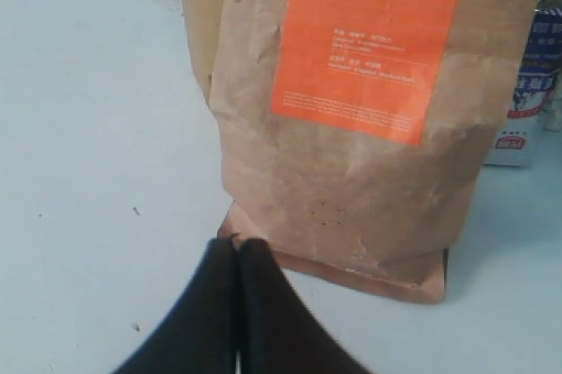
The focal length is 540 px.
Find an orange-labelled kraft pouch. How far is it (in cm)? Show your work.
Pixel: (373, 39)
Opposite edges: (211, 87), (499, 126)
Size in pixels = √((499 − 211)² + (126 − 87)²) = 291 px
Real size ≈ 11.8 cm
Depth = focal length × real size ÷ size in pixels = 540 × 11.8 ÷ 291 = 21.9 cm
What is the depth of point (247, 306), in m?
0.09
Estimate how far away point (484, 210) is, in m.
0.31
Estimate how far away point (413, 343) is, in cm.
24.8
